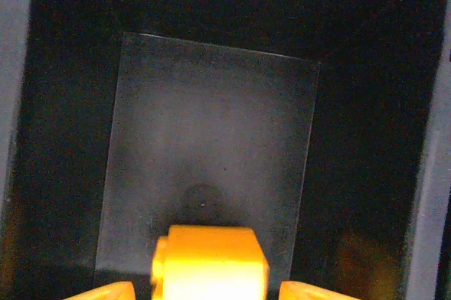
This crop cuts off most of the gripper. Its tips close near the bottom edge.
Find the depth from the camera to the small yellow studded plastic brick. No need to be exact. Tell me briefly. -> About 0.10 m from the camera.
